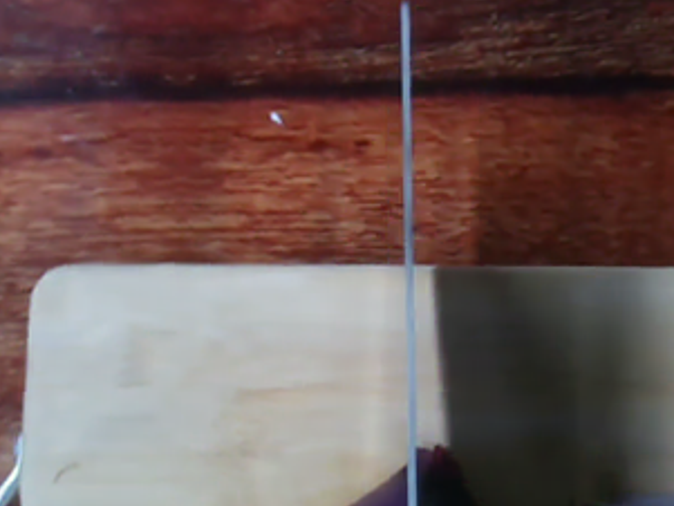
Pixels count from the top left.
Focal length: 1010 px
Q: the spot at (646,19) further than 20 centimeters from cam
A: yes
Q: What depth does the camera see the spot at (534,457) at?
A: 29.8 centimeters
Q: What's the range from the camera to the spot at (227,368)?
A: 30.8 centimeters
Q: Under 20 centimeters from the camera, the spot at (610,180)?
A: no
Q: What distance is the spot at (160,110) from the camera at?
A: 34.1 centimeters
